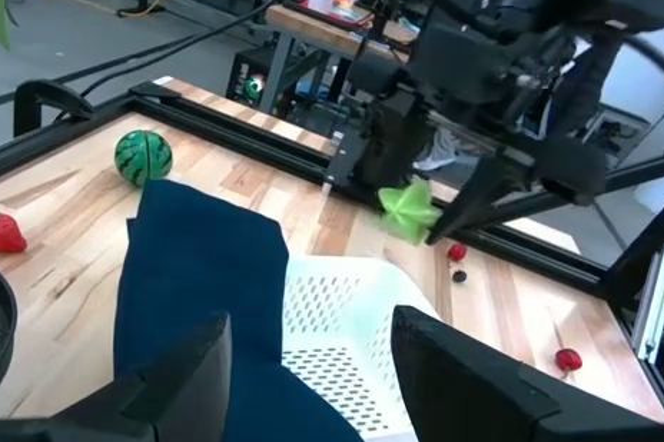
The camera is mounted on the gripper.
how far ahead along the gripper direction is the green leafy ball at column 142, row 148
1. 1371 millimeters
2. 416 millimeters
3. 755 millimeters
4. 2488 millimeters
2.
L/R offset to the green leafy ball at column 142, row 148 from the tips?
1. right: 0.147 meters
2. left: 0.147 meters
2.
